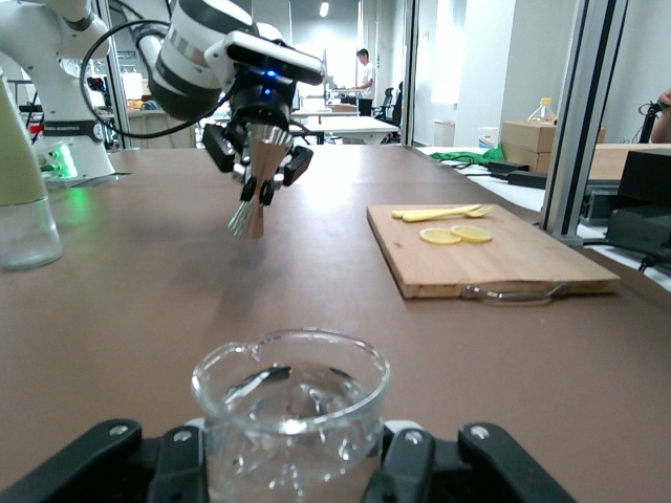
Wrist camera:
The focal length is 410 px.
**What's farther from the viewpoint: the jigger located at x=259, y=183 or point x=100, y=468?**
jigger located at x=259, y=183

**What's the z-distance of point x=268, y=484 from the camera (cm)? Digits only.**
9.9

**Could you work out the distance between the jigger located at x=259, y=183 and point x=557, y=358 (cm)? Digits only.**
32.0

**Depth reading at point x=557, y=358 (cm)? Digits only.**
33.1

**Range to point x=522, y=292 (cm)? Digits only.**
42.9

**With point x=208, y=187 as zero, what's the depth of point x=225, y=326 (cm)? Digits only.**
-58.6

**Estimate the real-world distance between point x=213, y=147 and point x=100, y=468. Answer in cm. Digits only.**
40.2

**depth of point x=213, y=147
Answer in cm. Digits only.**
45.0

